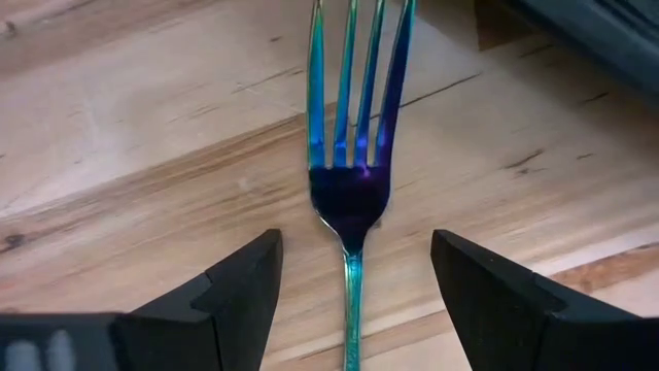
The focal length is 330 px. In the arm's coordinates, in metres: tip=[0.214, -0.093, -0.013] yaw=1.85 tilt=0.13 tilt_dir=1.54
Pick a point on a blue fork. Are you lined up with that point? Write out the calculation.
Blue fork: at (351, 193)
Spot straight below the gripper: (362, 245)
Offset right in the picture ≈ -0.005 m
Offset up in the picture ≈ 0.022 m
Picture right, in the arm's axes = (cos(yaw), sin(yaw)) = (cos(1.85), sin(1.85)) = (-0.276, 0.961)
Picture up, in the arm's axes = (-sin(yaw), cos(yaw)) = (-0.961, -0.276)
Move = offset right × picture right + offset up × picture up = -0.005 × (-0.276, 0.961) + 0.022 × (-0.961, -0.276) = (-0.020, -0.011) m
Target = tip + move = (0.214, -0.093) + (-0.020, -0.011) = (0.194, -0.104) m
Distance to move = √((-0.020)² + (-0.011)²) = 0.023 m
Lined up (within 0.02 m)? 0.023 ≥ 0.02, so no
